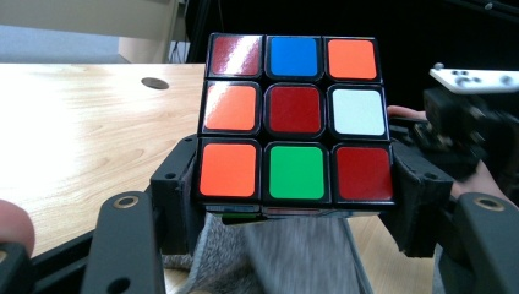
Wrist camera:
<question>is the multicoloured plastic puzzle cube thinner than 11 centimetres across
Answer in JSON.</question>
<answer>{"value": true}</answer>
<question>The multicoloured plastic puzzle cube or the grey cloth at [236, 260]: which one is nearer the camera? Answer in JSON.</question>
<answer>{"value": "multicoloured plastic puzzle cube"}</answer>
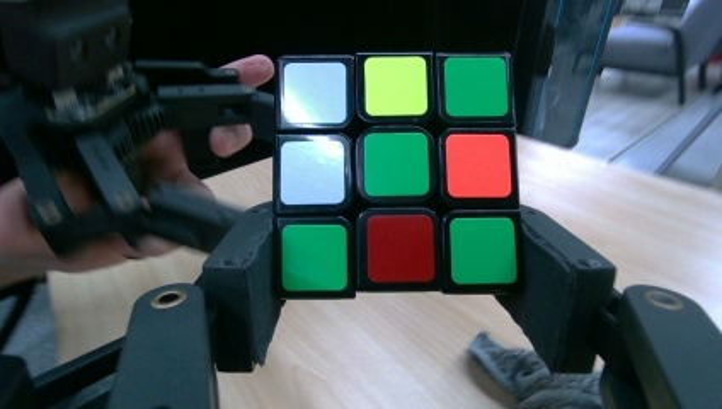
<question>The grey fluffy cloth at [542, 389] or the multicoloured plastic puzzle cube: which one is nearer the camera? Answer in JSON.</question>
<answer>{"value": "multicoloured plastic puzzle cube"}</answer>
